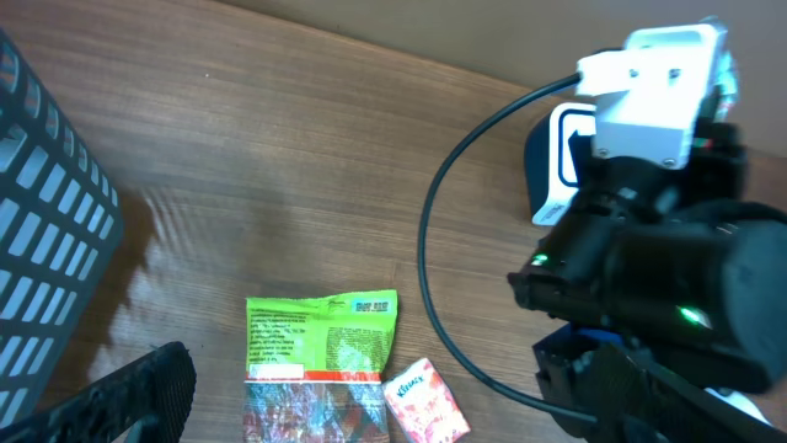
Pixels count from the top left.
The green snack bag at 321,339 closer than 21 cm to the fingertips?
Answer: No
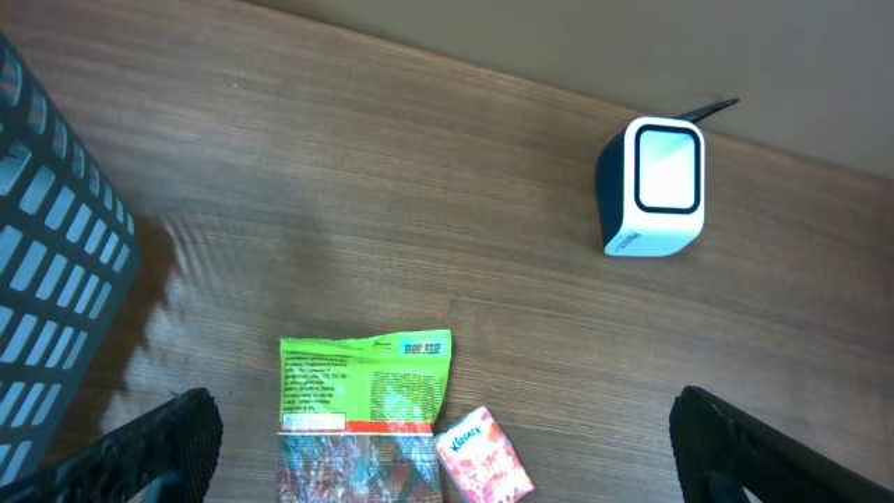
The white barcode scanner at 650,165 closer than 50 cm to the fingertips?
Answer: Yes
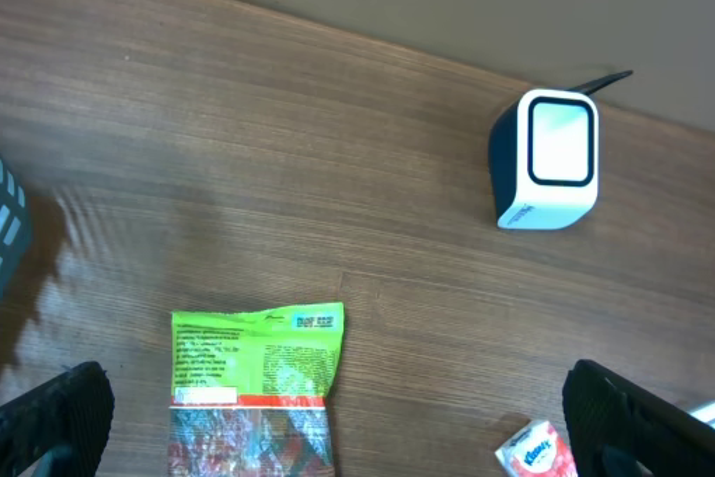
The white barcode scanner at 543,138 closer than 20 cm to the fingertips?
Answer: No
